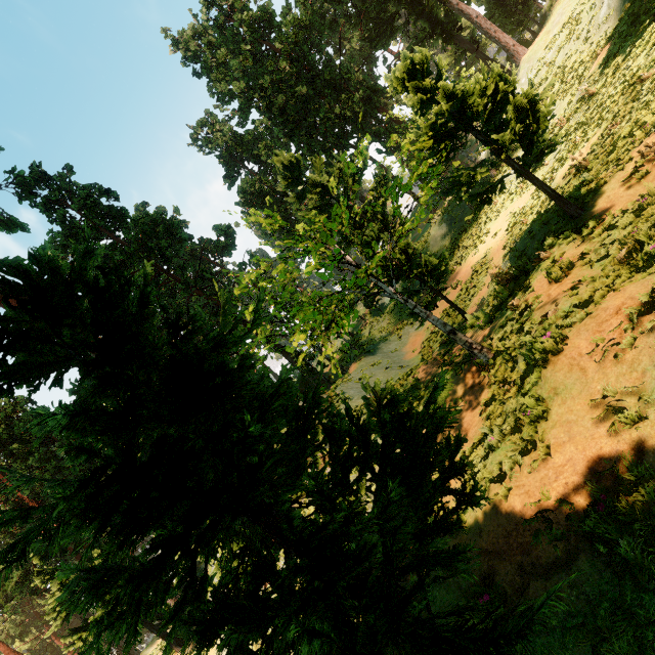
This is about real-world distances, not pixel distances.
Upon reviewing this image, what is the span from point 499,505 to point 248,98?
54.7 metres

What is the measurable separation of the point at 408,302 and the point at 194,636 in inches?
308

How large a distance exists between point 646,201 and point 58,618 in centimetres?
2573

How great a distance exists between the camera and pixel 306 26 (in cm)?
3219

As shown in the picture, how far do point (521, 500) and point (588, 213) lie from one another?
768cm

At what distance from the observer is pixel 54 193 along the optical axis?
1016 inches

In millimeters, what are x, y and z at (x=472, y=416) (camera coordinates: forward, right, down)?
(8352, 3693, 2258)

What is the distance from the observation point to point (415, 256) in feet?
43.0

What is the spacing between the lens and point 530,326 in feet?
23.7

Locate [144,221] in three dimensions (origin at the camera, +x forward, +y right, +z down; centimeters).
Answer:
(2392, -1334, -774)

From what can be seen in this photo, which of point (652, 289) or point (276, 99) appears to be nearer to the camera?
point (652, 289)

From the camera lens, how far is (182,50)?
43188 millimetres

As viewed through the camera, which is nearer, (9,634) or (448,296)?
(448,296)

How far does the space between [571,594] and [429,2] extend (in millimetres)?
44620

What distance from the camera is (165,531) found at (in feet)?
5.29

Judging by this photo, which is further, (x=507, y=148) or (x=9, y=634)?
(x=9, y=634)

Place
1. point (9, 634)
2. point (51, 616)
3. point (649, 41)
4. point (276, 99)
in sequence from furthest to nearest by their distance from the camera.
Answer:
point (9, 634)
point (276, 99)
point (51, 616)
point (649, 41)

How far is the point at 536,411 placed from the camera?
17.8 ft

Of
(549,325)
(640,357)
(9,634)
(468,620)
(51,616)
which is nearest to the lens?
(468,620)

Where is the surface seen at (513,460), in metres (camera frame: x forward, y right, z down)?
(5.47, 3.10, 2.21)

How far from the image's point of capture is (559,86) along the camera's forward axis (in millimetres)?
21625

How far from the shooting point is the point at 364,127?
35156 millimetres

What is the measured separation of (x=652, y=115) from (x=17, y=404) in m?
43.3
